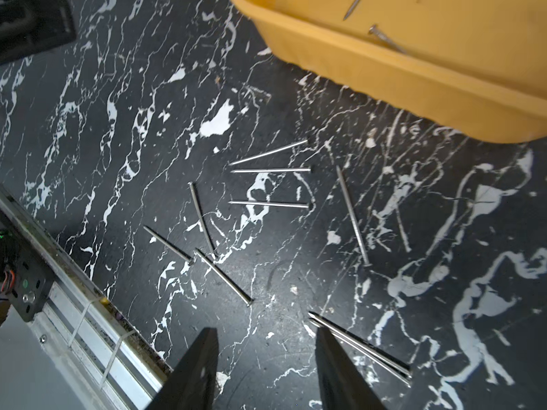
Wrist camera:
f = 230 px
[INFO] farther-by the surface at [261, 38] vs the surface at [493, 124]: 92 mm.
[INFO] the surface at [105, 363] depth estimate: 249 mm.
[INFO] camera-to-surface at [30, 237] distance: 305 mm.
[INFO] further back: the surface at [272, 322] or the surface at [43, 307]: The surface at [43, 307].
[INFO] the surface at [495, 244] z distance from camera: 154 mm.
